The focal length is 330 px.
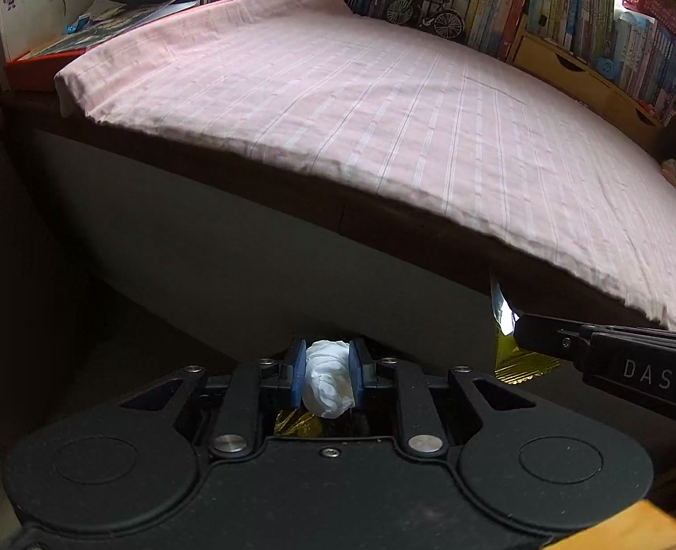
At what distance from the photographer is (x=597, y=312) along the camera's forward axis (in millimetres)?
201

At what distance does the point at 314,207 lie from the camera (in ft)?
0.818

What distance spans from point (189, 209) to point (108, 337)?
0.613 meters

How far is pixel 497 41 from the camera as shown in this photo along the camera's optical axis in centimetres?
53.4

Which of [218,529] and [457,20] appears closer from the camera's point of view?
[218,529]

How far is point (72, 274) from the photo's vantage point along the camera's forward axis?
0.553 meters

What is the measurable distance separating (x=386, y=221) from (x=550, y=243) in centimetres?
11.8

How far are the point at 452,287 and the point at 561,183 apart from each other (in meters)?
0.148

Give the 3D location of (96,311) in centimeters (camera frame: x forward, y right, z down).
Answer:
(66.3, -59.3, 9.5)

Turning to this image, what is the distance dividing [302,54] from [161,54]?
0.536 ft

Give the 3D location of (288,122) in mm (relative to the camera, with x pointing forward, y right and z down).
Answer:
(228, -36, -113)

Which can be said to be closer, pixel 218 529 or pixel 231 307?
pixel 218 529

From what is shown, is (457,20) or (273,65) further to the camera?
(457,20)

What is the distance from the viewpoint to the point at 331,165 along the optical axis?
205 millimetres

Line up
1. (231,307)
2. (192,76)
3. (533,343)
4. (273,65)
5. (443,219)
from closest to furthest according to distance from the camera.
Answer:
(533,343), (443,219), (192,76), (273,65), (231,307)

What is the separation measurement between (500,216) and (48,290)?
759mm

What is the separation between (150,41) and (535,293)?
17.38 inches

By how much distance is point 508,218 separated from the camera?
0.204m

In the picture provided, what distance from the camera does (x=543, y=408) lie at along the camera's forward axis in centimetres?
6.6

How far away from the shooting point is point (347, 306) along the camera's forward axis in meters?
0.388

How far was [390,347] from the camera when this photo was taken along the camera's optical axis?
0.426 meters

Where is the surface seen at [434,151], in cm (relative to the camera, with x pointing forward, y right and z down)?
(23.6, 7.4, -9.3)

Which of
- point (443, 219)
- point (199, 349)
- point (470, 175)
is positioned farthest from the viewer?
point (199, 349)
